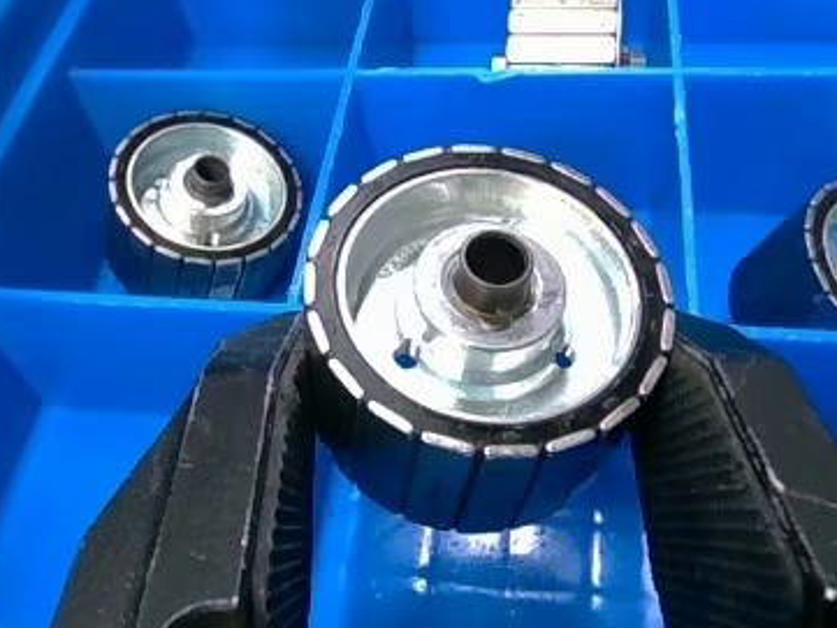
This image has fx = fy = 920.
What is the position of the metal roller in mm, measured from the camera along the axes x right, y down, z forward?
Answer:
(12, 3, 84)
